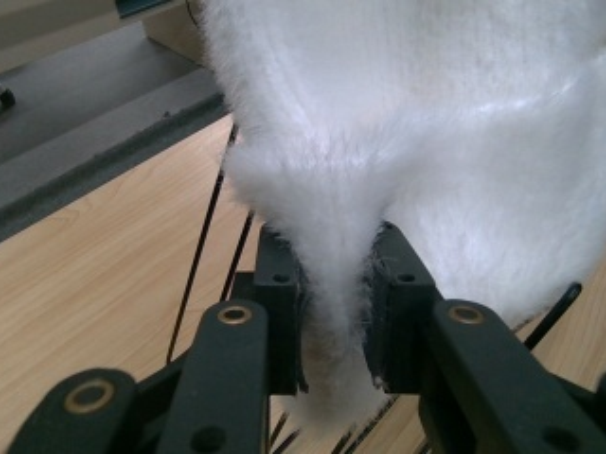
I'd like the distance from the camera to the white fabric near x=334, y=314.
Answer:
The camera is 3.7 inches from the white fabric near x=334, y=314.
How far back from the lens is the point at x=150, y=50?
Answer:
The point at x=150, y=50 sits about 71.2 inches away.
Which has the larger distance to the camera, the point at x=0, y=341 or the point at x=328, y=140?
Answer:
Farther: the point at x=0, y=341
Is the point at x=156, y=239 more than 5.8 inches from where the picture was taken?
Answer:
yes
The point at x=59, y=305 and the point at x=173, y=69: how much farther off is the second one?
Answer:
Just about 54.6 inches.
